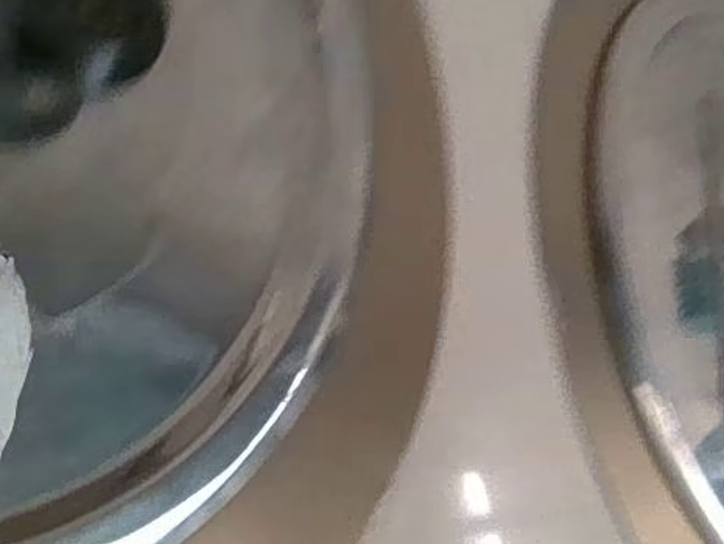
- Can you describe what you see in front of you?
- I see a blurry close-up of two shiny, curved objects with metallic rims, one on the left and one on the right, both cut off by the edges of the view. Between them is a pale, glossy surface with brownish shadow-like bands beside the rims. A dark shape is at the top left, and a bit of something white shows at the left edge.
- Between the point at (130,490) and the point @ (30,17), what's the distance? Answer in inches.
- ~4.0 inches
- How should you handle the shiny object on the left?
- Grip it gently and avoid scratching it.
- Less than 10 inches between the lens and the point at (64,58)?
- Yes
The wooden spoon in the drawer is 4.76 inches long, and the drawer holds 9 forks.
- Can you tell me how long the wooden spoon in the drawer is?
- The wooden spoon in the drawer is 4.76 inches long.
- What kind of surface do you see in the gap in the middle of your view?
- It is a smooth, pale, glossy surface with a bright reflection near the bottom.
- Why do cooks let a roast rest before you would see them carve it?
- So it keeps its juices.
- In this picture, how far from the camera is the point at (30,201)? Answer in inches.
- ~8.2 inches
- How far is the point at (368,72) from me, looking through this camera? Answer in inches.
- ~11.2 inches
